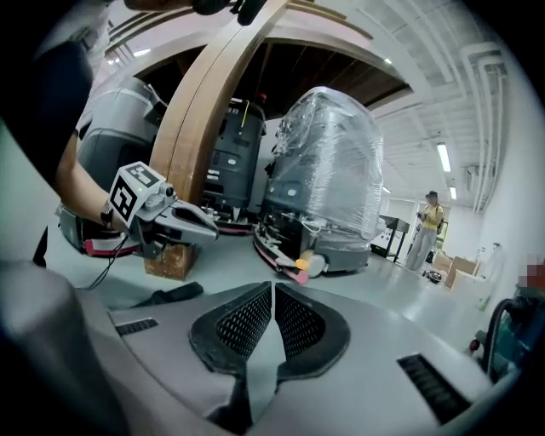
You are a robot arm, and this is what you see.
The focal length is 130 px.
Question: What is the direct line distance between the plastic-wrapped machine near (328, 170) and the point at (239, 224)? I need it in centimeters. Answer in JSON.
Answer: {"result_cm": 70.7}

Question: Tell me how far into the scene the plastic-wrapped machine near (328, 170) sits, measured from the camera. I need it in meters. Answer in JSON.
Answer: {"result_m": 0.549}

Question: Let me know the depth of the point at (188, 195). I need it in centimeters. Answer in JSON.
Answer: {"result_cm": 32.8}

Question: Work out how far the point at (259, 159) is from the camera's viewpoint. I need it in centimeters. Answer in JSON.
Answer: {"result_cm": 164.9}

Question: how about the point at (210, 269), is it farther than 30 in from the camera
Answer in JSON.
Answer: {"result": false}

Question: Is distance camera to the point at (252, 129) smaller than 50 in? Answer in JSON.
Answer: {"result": true}

